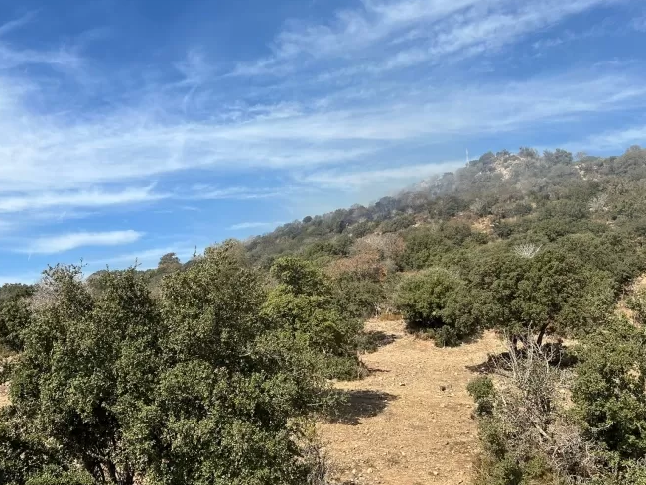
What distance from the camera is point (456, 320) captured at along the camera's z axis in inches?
1087

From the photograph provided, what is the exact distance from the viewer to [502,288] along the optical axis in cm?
2422

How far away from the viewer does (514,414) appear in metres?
14.2

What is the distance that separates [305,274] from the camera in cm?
2292

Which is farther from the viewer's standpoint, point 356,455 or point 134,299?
point 356,455

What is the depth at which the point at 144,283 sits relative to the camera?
27.2 feet

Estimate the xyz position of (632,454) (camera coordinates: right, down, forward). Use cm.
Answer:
(689, 476, 1262)

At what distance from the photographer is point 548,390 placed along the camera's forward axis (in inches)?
556

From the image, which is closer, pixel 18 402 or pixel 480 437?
pixel 18 402

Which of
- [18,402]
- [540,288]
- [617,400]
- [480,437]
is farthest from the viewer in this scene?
[540,288]

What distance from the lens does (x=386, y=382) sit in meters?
24.9

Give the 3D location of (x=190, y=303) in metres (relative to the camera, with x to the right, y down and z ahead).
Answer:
(-2.02, 0.92, 8.00)

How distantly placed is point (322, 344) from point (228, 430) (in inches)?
584

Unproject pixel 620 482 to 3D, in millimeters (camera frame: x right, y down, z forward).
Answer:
(5527, 4486, 10515)

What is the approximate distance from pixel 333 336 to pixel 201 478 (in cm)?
1516

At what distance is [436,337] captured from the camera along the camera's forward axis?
110 ft

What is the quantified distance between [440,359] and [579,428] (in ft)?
55.3

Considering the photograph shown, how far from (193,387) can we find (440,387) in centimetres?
1866

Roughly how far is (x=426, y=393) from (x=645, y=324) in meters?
11.1

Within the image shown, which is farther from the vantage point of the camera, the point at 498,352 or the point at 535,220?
the point at 535,220

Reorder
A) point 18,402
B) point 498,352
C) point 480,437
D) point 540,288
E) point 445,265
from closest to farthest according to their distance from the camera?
point 18,402, point 480,437, point 540,288, point 498,352, point 445,265

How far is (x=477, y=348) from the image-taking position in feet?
104

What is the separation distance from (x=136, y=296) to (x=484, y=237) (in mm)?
64955
